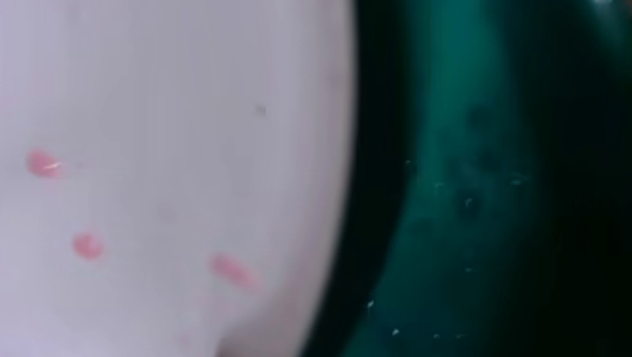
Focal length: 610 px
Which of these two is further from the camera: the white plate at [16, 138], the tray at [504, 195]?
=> the white plate
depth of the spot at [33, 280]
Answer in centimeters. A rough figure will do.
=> about 11 cm
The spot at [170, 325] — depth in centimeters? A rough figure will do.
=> about 10 cm
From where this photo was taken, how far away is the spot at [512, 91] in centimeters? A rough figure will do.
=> about 8 cm
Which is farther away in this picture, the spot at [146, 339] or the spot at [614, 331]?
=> the spot at [146, 339]
